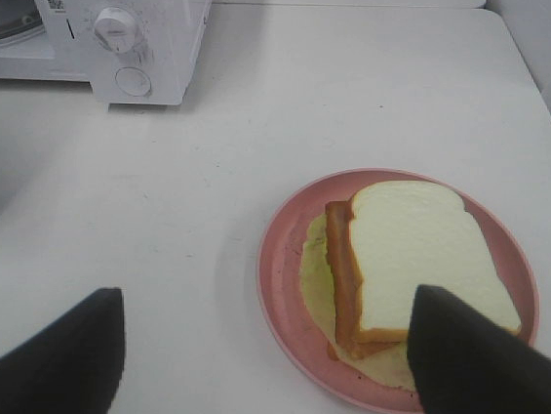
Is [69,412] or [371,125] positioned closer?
[69,412]

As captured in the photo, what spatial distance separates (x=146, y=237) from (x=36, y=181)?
13.5 centimetres

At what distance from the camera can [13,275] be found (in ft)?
1.31

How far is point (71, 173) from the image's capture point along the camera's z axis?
0.47 m

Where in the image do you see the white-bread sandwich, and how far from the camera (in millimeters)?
(413, 267), 341 millimeters

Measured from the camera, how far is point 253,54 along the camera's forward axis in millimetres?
604

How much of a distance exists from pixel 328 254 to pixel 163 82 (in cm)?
25.6

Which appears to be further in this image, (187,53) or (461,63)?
(461,63)

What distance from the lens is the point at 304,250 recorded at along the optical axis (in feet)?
1.29

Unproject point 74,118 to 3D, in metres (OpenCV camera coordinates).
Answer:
(-0.218, -0.096, 0.525)

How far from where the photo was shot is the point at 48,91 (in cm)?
55.5

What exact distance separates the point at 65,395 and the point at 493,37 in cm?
67.4

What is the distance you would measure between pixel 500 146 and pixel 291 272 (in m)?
0.27

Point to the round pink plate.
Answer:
(282,283)

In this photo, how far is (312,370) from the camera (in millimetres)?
337

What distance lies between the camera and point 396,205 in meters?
0.38

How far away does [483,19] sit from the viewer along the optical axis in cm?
65.7

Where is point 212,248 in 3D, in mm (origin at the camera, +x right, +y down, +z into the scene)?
(-54, 35, 415)

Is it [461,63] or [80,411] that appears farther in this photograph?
[461,63]
